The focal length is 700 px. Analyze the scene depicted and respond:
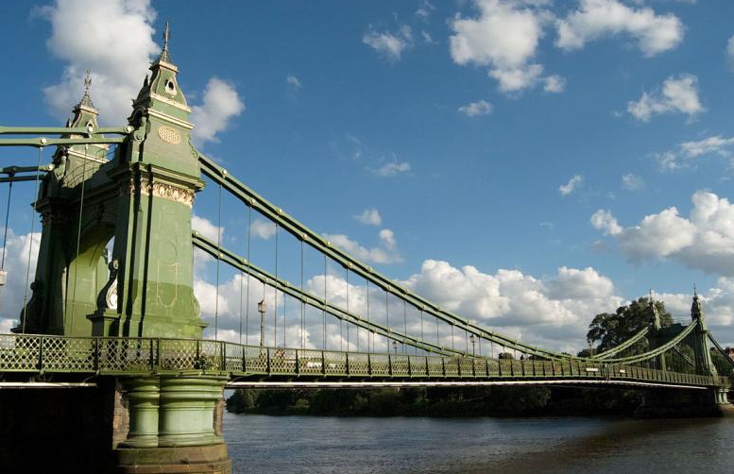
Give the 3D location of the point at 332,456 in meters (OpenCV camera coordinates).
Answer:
(-1.87, 11.75, 37.29)

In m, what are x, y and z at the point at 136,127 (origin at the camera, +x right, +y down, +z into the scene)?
(-7.92, -3.74, 23.93)

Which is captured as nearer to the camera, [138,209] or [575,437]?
[138,209]

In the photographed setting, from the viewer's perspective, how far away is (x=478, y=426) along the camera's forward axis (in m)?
68.2

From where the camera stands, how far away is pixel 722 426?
177ft

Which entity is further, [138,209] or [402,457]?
[402,457]

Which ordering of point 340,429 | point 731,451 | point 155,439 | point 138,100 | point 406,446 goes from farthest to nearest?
point 340,429
point 406,446
point 731,451
point 138,100
point 155,439

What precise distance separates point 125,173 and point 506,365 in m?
23.7

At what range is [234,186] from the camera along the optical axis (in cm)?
2752

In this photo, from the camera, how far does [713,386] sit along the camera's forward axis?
2655 inches

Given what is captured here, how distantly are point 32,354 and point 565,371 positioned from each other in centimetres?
3520

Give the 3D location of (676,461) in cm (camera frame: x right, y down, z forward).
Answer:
(1420, 1029, 3198)

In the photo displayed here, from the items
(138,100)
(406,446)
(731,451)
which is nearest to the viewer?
(138,100)

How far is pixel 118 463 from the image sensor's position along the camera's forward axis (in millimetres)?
19788

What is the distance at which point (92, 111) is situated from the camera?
29514 millimetres

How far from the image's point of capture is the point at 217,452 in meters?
21.0

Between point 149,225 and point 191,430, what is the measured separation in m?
6.86

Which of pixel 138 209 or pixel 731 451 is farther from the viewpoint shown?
pixel 731 451

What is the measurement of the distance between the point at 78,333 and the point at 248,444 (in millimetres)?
24052

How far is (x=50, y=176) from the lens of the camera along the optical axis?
1090 inches

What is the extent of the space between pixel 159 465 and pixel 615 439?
35.0 metres

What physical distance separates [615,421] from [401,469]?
144 feet

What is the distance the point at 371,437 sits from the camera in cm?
5382
